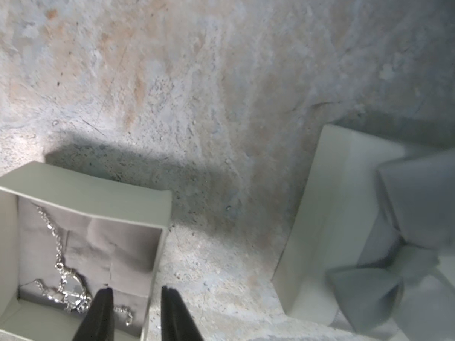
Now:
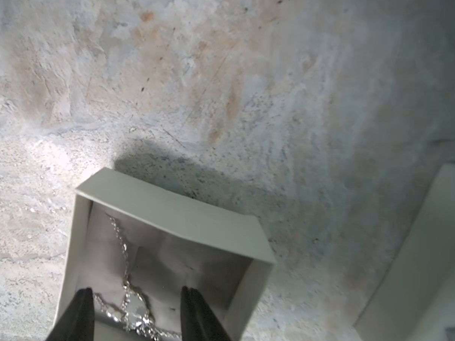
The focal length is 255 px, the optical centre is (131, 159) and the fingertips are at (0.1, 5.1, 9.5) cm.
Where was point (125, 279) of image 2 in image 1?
[58, 262]
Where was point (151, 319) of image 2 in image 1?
[88, 296]
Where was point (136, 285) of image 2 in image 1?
[71, 266]
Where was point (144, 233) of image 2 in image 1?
[69, 217]
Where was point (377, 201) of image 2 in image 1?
[275, 166]
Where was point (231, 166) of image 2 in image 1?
[146, 147]
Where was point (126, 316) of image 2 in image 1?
[66, 296]
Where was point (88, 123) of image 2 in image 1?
[15, 121]
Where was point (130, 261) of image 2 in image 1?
[62, 245]
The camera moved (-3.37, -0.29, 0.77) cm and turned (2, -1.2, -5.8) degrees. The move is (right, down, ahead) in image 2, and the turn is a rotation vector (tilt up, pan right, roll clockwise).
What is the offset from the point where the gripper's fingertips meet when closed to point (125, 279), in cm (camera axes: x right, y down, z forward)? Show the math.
Match in image 1: (58, 262)
Lens distortion: small
With the camera's turn undone = (58, 262) rotated by (-2, 1.2, 5.8) degrees = (52, 264)
Disparity in x = 52 − 125 = -73 px
Pixels from centre = 52 − 131 = -79 px
Depth = (focal length × move right − pixels from centre × move ahead) / disparity = (255 × (-3.37) − (-79) × 0.77) / (-73) = (-859.35 − (-60.83)) / (-73) = -798.52 / (-73) = 10.9 cm
Right of the camera ≈ -0.3 cm
Down from the camera ≈ 4.8 cm
Offset = (right, down, depth) − fingertips = (-0.3, 4.8, 10.9) − (0.1, 5.1, 9.5) = (-0.4, -0.3, 1.4) cm
Is that point where the fingertips would close? maybe
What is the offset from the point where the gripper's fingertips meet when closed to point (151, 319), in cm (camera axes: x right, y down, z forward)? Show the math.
Match in image 1: (88, 296)
Lens distortion: small
With the camera's turn undone = (88, 296) rotated by (-2, 1.2, 5.8) degrees = (78, 302)
Disparity in x = 78 − 151 = -73 px
Pixels from centre = 78 − 131 = -53 px
Depth = (focal length × move right − pixels from centre × move ahead) / disparity = (255 × (-3.37) − (-53) × 0.77) / (-73) = (-859.35 − (-40.81)) / (-73) = -818.54 / (-73) = 11.2 cm
Right of the camera ≈ 0.9 cm
Down from the camera ≈ 6.6 cm
Offset = (right, down, depth) − fingertips = (0.9, 6.6, 11.2) − (0.1, 5.1, 9.5) = (0.8, 1.5, 1.7) cm
Is that point where the fingertips would close? no
